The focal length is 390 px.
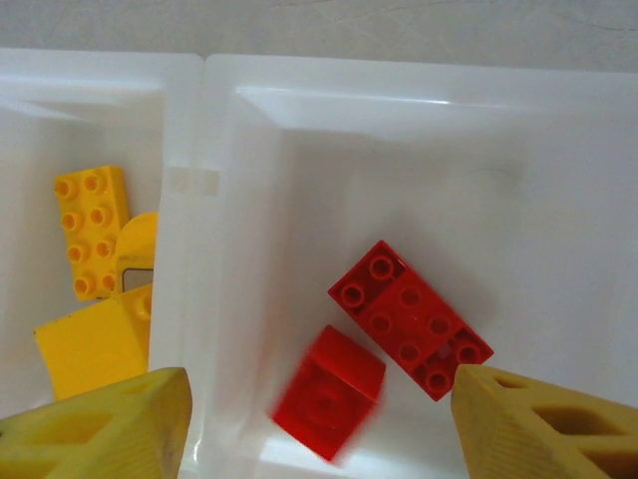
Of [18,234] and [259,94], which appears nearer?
[259,94]

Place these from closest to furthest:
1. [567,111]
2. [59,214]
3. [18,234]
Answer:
[567,111], [18,234], [59,214]

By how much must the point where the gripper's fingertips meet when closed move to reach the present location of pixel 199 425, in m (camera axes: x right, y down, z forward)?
(-0.035, 0.019, 0.021)

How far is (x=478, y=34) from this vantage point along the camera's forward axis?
0.164 metres

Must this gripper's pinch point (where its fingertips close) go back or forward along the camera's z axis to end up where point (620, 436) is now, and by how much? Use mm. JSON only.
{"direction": "back", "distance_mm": 33}

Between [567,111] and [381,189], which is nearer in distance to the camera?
[567,111]

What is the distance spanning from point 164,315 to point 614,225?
0.177m

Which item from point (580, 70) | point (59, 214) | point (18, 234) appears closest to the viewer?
point (580, 70)

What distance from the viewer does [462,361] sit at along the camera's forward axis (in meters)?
0.153

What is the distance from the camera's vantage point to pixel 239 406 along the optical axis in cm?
14.3

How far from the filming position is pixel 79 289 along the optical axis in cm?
19.4

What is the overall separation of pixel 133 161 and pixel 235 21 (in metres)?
0.084

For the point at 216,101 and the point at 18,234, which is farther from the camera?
the point at 18,234

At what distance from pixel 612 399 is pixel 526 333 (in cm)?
4.5

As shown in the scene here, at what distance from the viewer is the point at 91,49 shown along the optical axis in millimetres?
197

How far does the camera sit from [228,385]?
127 millimetres

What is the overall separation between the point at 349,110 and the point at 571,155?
0.113 m

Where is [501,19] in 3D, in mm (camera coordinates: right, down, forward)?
(79, -93, 162)

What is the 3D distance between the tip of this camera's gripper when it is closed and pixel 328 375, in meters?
0.059

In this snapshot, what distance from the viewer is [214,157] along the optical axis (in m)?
0.106

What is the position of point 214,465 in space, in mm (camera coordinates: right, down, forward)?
(-31, 70, 120)

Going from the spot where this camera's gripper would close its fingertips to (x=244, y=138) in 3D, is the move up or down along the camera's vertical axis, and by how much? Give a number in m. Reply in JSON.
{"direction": "up", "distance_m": 0.065}

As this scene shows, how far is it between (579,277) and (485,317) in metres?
0.042

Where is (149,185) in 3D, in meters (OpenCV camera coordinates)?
(-0.082, -0.028, 0.194)

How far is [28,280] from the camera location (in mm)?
188

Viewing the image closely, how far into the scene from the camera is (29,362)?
0.194m

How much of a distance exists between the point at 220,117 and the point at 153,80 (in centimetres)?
2.3
